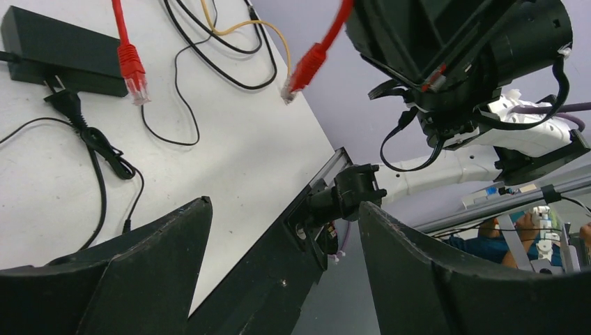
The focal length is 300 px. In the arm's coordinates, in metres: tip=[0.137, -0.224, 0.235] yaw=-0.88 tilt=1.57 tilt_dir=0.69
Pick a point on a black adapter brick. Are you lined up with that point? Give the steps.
Black adapter brick: at (62, 50)
Spot straight below the gripper: (83, 290)
Error right in the image ≈ -0.119 m
Error up in the image ≈ 0.188 m
Image right, in the arm's axes = (cos(yaw), sin(yaw)) = (cos(-0.88), sin(-0.88)) = (0.637, -0.771)
Image up, in the arm's axes = (-sin(yaw), cos(yaw)) = (0.771, 0.637)
Move = error right * image right + error up * image up = -0.119 * (0.637, -0.771) + 0.188 * (0.771, 0.637) = (0.069, 0.212) m
Goal = tip + move = (0.137, -0.224) + (0.069, 0.212) = (0.206, -0.012) m
Length of the move = sqrt(0.069^2 + 0.212^2) = 0.223 m
Lined up (within 0.02 m)? 0.223 >= 0.02, so no
